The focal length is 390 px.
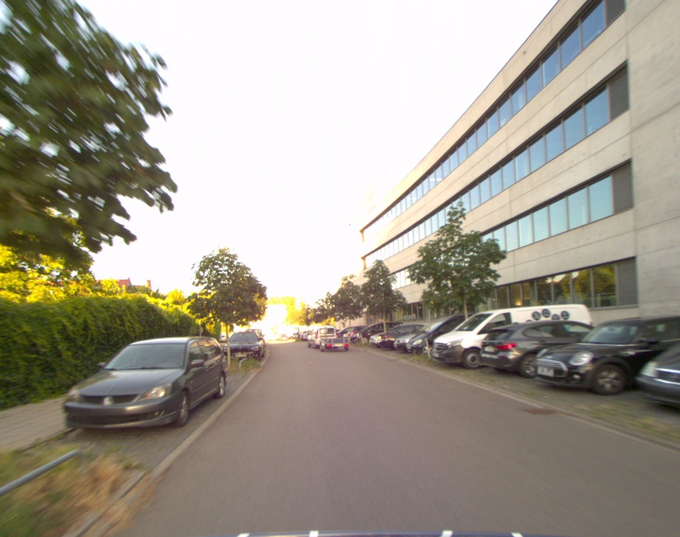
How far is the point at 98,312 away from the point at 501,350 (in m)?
11.5

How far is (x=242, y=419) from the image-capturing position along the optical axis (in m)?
7.14

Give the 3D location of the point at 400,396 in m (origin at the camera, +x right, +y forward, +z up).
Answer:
(1.45, 9.21, -3.07)

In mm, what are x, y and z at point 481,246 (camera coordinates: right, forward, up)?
(5719, 16777, 783)

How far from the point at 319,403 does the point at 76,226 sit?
659cm

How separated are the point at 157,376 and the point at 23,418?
3.58m

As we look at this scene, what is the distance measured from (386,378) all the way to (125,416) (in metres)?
8.54

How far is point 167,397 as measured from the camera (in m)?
5.59

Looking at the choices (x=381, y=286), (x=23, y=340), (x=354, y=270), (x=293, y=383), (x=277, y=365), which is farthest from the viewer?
(x=354, y=270)

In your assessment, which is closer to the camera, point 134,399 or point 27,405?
point 134,399

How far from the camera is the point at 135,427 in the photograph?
5.04m

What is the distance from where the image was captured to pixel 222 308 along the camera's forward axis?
13.5m

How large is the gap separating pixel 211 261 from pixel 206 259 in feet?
1.11

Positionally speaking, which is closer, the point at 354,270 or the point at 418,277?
the point at 418,277

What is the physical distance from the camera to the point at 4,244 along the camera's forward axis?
2456mm

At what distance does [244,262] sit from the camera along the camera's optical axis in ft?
50.8

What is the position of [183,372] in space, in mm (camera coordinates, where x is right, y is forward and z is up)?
(-3079, 7358, -2030)

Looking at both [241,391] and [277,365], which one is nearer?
[241,391]

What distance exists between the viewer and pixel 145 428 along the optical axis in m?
5.21

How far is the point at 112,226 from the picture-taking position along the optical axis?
3.70 meters

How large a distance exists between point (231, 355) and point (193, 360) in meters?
7.16

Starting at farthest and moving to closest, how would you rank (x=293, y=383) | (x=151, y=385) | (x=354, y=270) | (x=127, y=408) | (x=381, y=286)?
(x=354, y=270) → (x=381, y=286) → (x=293, y=383) → (x=151, y=385) → (x=127, y=408)

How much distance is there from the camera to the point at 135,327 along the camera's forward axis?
1323cm
